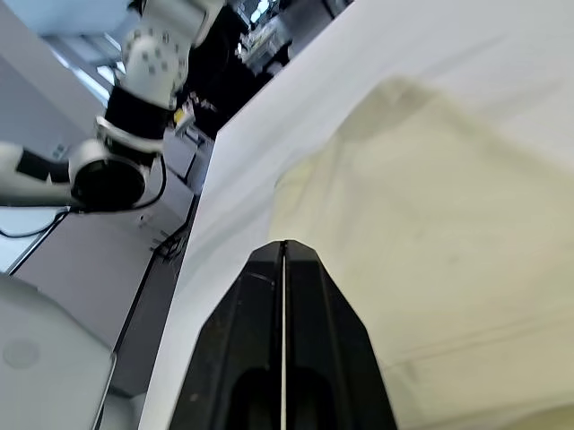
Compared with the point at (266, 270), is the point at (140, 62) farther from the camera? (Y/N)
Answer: Y
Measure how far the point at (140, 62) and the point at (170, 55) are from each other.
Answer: 2.8 cm or so.
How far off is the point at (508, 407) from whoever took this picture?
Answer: The camera is 9.0 cm from the point at (508, 407).
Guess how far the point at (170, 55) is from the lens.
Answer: About 25.8 cm from the camera.
